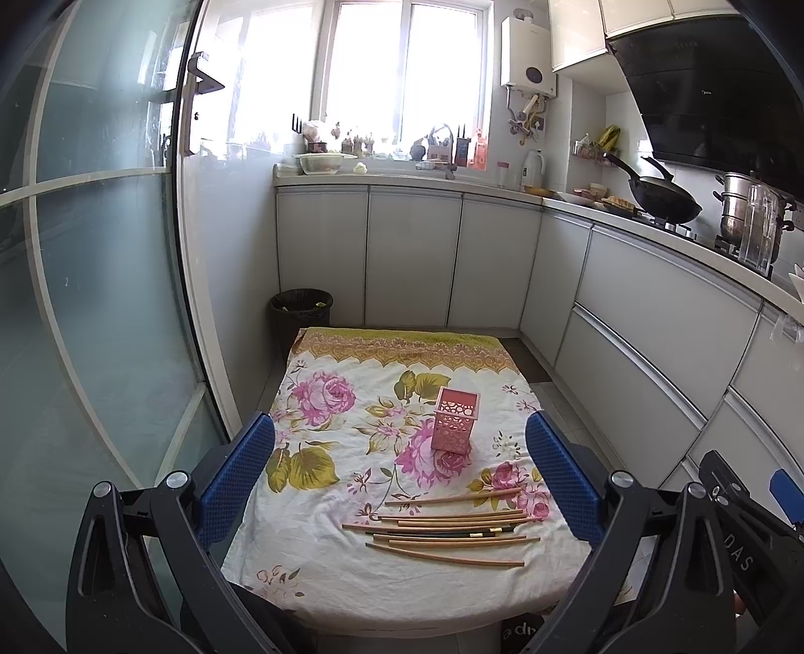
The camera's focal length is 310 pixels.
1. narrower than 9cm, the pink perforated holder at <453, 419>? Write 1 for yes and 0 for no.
1
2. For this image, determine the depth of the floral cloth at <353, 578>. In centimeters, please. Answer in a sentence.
The range from the camera to the floral cloth at <353, 578> is 31.9cm.
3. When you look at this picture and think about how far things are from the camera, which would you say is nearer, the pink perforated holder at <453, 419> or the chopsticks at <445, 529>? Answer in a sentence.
Looking at the pink perforated holder at <453, 419> and the chopsticks at <445, 529>, what sits nearer the lens is the chopsticks.
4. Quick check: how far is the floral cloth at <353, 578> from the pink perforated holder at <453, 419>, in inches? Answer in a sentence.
Measured in 3D, the distance from the floral cloth at <353, 578> to the pink perforated holder at <453, 419> is 12.4in.
